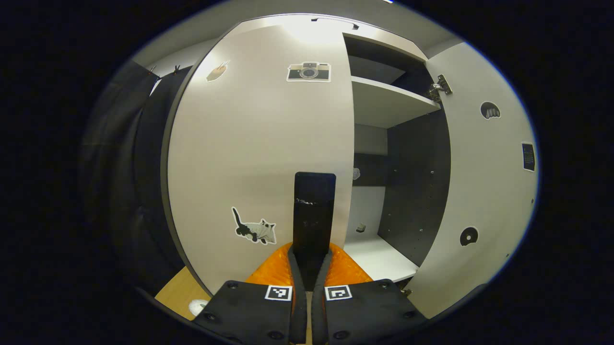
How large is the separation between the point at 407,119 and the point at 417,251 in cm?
42.0

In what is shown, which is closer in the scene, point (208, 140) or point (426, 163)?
point (208, 140)

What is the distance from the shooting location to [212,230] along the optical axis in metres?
0.17

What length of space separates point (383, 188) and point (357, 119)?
28.2cm

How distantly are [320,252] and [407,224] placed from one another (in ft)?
1.20

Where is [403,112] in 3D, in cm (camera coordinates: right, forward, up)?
(25.5, 31.4, 18.6)

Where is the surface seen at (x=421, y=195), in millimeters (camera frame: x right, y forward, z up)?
(297, 313, -61)

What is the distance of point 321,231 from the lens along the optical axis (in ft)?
0.40

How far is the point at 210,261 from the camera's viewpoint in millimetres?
176

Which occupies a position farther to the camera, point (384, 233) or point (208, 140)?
point (384, 233)

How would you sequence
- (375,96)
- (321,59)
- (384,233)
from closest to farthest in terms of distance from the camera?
(321,59)
(375,96)
(384,233)

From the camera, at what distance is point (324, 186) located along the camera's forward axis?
0.424ft

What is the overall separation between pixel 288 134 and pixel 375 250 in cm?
45.7

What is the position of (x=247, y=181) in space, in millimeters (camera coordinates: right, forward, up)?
(-69, 171, -9)

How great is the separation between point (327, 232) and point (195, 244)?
0.22 metres

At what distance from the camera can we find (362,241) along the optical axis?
464mm

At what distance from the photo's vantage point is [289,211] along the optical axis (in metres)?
0.17

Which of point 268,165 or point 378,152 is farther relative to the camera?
point 378,152

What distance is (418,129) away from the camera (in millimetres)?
320

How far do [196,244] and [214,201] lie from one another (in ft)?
0.34

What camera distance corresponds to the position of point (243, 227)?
17.1 cm

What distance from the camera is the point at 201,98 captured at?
0.17 meters

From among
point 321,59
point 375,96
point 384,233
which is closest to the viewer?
point 321,59
